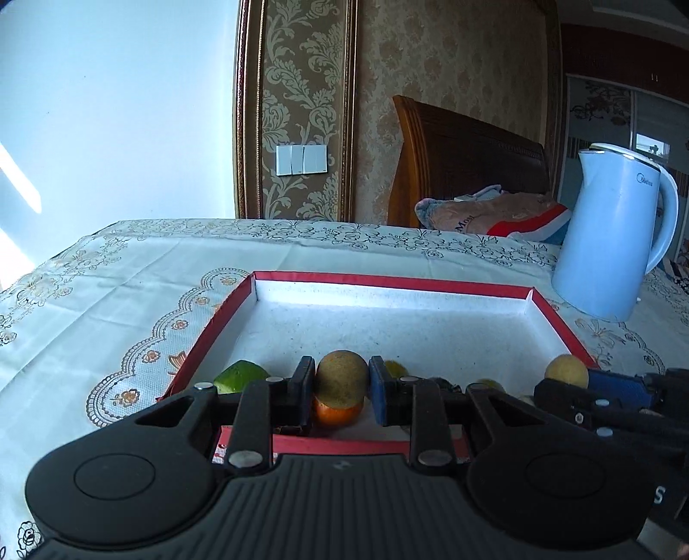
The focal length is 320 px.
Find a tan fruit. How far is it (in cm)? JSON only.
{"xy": [340, 384], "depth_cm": 13.5}
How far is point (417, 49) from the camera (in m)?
1.067
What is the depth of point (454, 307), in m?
0.333
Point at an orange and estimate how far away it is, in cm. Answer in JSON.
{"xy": [328, 417], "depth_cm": 18.7}
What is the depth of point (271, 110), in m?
0.799
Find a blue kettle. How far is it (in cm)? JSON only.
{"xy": [608, 251], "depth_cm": 31.5}
